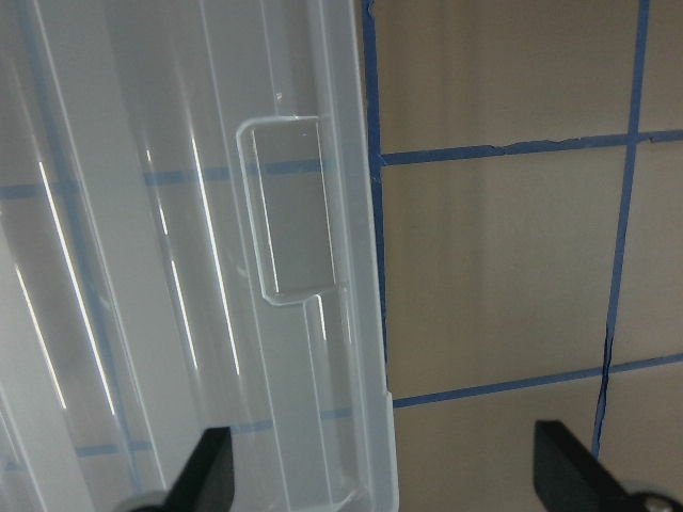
What's the straight distance from the spot at <476, 150> over to the spot at <521, 470>? Give it in millimetres. Answer in a sentence.

The estimated distance from the spot at <521, 470> to the spot at <476, 150> is 356 mm.

Depth-wise, the spot at <605, 179> or the spot at <521, 470>: which comes first? Answer in a sentence.

When the spot at <605, 179> and the spot at <521, 470> are compared by distance to the camera, the closer is the spot at <605, 179>.

Find the distance between the spot at <413, 387> and the camera. Give it in millimetres. Answer in a sentence.

In this image, the depth of the spot at <413, 387> is roughly 487 mm.

The spot at <434, 267> and the spot at <413, 387>: distance? Give it in millimetres. Answer in a sentence.

The spot at <434, 267> and the spot at <413, 387> sit about 125 mm from each other.

Distance of the spot at <434, 267> from the lens? Give it in millimetres. Answer in a sentence.

Seen from the camera, the spot at <434, 267> lies at a depth of 452 mm.

Checking: how far is the spot at <605, 179> from the spot at <418, 265>? Give it in millimetres. Answer in a sentence.

From the spot at <605, 179> to the spot at <418, 265> it is 189 mm.

